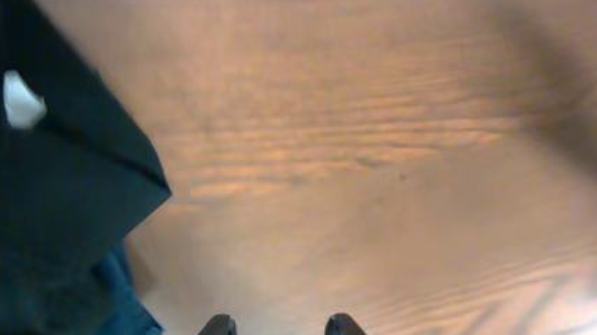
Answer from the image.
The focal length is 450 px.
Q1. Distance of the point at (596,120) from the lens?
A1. 24.1 inches

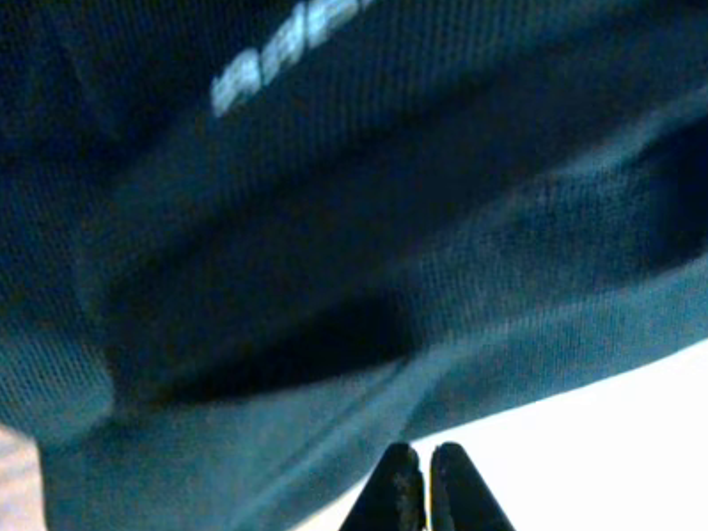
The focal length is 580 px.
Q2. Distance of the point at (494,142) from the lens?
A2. 3.3 inches

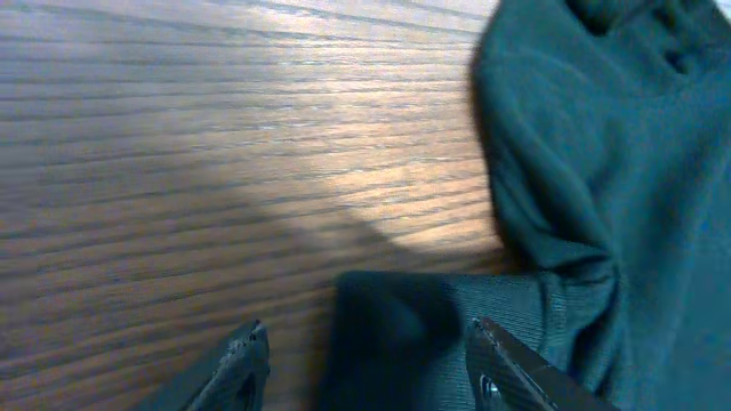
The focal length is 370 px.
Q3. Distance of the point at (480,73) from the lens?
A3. 6.3 inches

